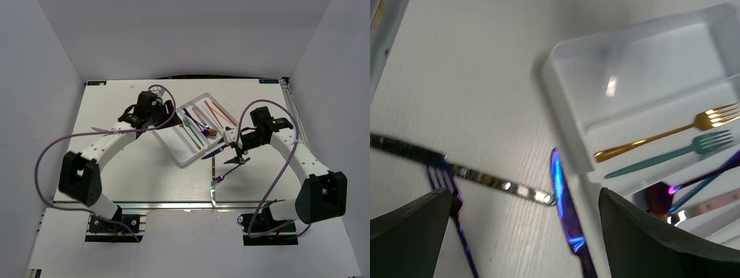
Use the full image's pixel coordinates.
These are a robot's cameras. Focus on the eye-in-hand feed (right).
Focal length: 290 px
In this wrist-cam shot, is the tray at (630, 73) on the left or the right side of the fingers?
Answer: Right.
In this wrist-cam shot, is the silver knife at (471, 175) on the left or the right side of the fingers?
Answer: Left.
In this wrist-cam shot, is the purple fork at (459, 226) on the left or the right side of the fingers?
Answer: Left.
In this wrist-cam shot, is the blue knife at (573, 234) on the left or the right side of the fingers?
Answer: Right.
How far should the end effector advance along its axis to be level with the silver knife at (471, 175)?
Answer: About 94 mm.
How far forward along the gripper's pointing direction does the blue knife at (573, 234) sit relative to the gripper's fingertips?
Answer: About 56 mm.
